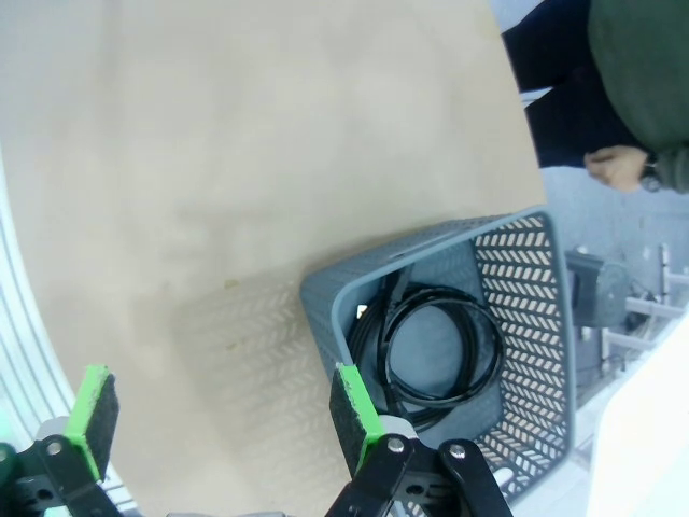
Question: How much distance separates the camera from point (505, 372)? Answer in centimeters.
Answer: 44.9 cm

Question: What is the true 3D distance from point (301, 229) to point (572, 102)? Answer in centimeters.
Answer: 59.7 cm

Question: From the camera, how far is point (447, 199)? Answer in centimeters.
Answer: 41.4 cm

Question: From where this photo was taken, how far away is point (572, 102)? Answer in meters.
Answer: 0.606 m

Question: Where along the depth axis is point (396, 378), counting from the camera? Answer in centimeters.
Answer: 40.4 cm

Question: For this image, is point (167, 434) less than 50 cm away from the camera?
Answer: Yes

